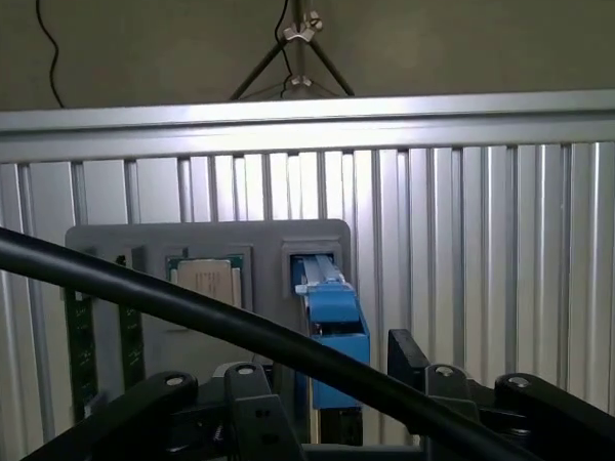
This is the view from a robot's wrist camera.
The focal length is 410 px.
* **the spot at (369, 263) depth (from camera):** 30.0 centimeters
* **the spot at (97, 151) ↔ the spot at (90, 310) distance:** 11.7 centimeters
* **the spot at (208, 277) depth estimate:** 27.6 centimeters
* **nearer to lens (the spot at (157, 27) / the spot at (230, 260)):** the spot at (230, 260)
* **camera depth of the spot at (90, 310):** 28.9 centimeters
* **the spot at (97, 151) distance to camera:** 29.3 centimeters
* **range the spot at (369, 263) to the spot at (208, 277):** 11.7 centimeters
